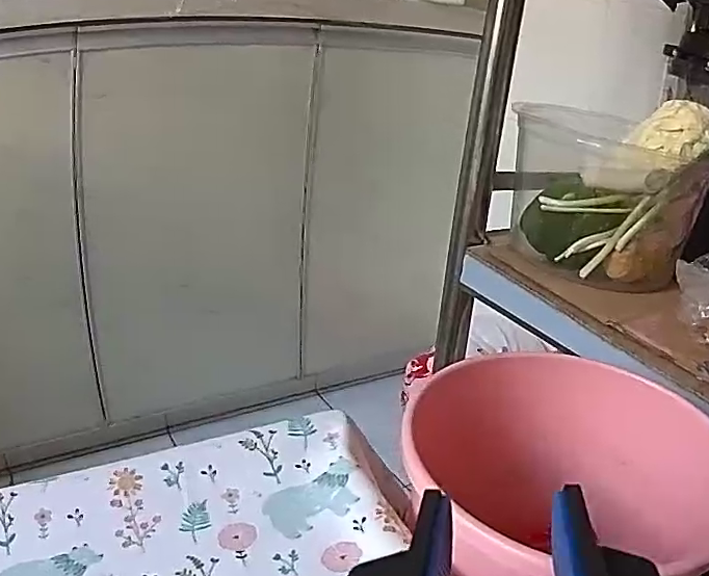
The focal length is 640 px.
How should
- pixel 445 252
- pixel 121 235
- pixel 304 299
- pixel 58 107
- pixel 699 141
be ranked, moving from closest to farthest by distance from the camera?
pixel 699 141 → pixel 58 107 → pixel 121 235 → pixel 304 299 → pixel 445 252

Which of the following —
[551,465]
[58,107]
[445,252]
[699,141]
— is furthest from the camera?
[445,252]

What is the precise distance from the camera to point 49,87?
32.88 inches

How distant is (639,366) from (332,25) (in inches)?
30.47

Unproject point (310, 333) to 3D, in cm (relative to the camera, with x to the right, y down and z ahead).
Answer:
(-8.6, 8.6, 123.8)

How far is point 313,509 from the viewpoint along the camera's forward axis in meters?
0.362

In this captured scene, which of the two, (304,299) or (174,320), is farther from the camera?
(304,299)

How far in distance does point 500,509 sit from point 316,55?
801 mm

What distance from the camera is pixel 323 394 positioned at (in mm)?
1306

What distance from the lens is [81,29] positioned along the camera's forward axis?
2.707ft

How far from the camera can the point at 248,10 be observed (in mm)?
927

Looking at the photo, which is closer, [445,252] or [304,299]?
[304,299]

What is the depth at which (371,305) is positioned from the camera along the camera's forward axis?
1.283m

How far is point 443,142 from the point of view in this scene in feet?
3.962

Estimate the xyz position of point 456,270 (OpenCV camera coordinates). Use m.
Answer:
(0.115, -0.020, 0.720)

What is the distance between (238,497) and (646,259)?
17.53 inches

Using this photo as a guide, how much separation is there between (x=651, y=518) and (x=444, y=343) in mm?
365

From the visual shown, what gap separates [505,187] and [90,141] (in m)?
0.617

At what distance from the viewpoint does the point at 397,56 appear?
109.2cm

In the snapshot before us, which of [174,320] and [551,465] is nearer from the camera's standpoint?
[551,465]

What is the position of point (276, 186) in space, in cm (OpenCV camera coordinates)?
(-13.7, -17.2, 108.3)

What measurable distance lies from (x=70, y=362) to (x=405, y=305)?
0.678 m

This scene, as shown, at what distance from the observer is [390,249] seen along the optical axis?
125.1 centimetres
